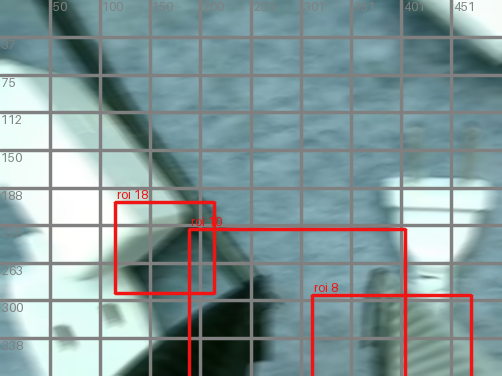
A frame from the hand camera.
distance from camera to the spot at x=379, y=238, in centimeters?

13.8 cm

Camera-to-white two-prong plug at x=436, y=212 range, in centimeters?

12.7 cm

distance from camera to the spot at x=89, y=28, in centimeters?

13.9 cm

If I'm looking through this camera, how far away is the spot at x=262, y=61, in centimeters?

13.2 cm

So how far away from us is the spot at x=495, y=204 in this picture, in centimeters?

13.0 cm

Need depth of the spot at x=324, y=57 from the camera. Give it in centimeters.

12.9 cm

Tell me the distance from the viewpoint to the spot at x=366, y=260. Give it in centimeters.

14.0 cm

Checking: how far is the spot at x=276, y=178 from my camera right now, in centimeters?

13.9 cm

